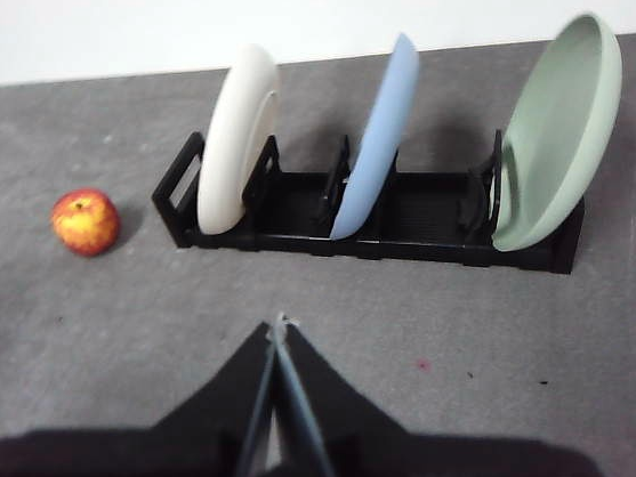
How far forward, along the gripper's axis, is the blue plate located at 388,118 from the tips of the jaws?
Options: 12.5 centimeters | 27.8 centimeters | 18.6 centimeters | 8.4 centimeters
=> 27.8 centimeters
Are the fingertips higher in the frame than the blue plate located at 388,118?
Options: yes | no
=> no
